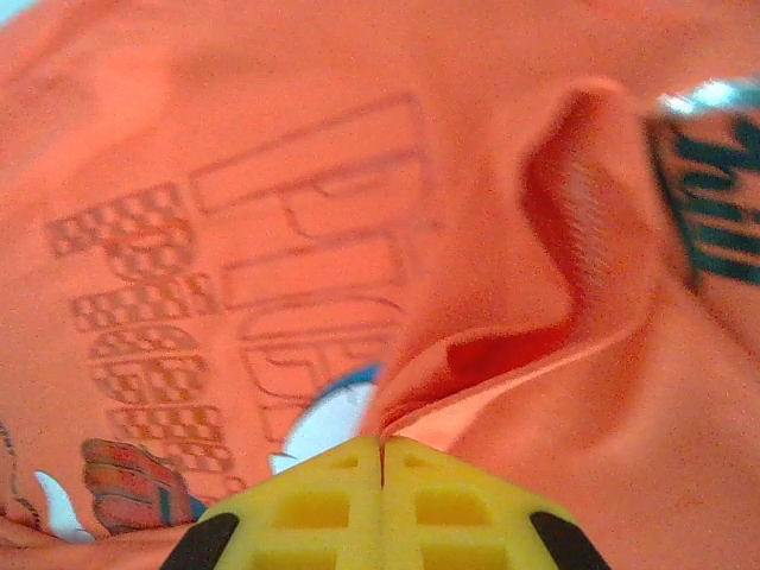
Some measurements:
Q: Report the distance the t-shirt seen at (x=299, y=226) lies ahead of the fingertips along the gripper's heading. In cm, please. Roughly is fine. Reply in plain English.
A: For the fingertips to be even with the t-shirt, the arm must advance 7 cm.
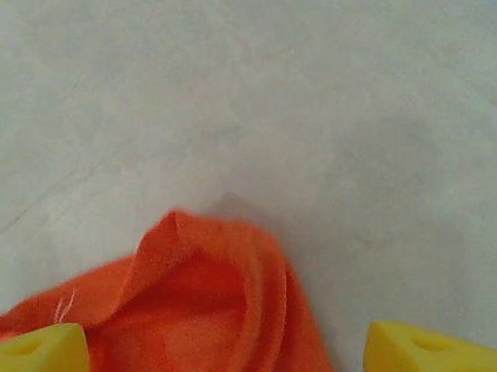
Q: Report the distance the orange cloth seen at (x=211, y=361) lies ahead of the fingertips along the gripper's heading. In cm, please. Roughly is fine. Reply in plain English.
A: For the fingertips to be even with the orange cloth, the arm must advance 4 cm.
